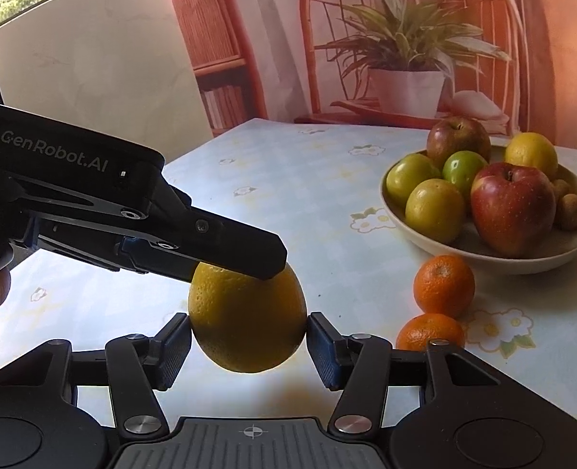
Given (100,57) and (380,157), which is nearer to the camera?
(380,157)

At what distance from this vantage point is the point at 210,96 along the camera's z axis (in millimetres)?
802

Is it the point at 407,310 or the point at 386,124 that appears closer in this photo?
the point at 407,310

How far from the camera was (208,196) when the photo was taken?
0.40m

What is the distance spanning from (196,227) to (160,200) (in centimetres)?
2.0

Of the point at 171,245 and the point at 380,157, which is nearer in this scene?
the point at 171,245

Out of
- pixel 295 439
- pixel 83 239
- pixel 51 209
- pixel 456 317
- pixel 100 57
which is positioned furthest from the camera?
pixel 100 57

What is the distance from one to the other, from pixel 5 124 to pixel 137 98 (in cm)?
100.0

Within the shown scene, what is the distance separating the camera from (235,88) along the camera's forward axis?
75.3 centimetres

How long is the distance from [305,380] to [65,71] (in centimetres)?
105.3

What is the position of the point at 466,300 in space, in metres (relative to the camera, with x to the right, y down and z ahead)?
(0.100, 0.036, 0.180)

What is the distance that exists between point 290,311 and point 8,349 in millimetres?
274

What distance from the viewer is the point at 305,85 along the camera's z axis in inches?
26.53

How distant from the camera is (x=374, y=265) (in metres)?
0.25

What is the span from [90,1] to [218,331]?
1077 millimetres

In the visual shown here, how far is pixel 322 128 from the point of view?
53.6 cm

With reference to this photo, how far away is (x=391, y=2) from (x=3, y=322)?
2.253ft

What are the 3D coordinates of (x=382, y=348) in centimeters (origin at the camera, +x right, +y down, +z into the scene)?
(2.6, 3.0, 9.0)

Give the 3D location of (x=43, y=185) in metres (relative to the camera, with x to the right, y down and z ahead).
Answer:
(-0.065, -0.013, 0.079)

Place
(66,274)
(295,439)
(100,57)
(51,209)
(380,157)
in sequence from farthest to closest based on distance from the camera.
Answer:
(100,57) → (380,157) → (66,274) → (51,209) → (295,439)

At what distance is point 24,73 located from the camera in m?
0.75

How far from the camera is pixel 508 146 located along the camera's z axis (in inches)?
10.73

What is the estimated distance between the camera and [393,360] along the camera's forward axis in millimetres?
88
